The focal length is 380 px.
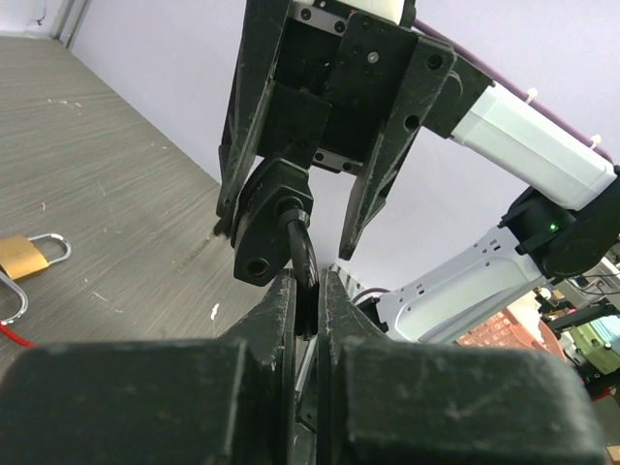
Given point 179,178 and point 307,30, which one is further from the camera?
point 179,178

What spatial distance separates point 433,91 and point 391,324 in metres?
0.35

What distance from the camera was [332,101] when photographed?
22.6cm

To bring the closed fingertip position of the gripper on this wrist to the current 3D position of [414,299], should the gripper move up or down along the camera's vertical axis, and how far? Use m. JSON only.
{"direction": "down", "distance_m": 0.067}

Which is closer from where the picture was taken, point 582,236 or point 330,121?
point 330,121

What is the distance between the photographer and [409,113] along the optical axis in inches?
7.94

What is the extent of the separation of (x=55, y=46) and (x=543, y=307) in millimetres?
1444

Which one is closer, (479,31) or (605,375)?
(479,31)

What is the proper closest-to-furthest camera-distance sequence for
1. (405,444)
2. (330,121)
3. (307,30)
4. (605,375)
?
(405,444) < (307,30) < (330,121) < (605,375)

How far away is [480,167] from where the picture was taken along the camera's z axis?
0.71 metres

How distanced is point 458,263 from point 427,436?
0.48m

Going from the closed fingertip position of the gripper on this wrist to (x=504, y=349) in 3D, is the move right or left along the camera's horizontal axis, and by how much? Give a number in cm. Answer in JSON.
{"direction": "right", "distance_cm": 2.0}

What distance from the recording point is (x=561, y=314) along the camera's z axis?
3.961 ft

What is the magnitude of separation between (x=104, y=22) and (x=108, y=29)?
0.01 meters

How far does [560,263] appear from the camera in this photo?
40.6 cm

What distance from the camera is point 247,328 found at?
8.6cm

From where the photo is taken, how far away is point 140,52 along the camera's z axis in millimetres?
735

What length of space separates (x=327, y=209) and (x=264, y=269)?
0.63 meters

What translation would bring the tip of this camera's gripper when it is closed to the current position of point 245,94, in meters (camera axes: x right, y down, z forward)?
(-0.030, -0.088, 0.042)

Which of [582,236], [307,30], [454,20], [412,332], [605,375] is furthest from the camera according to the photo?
[605,375]

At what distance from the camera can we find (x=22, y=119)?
52.4cm

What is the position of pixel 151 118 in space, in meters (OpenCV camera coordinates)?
(-0.319, -0.232, 0.760)

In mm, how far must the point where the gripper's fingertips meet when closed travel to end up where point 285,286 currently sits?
30

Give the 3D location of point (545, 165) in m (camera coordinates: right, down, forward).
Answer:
(0.221, -0.065, 0.353)

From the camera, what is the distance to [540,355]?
0.03 meters

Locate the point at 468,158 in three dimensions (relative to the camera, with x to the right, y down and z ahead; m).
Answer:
(0.294, -0.141, 0.705)

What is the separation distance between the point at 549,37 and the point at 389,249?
461mm
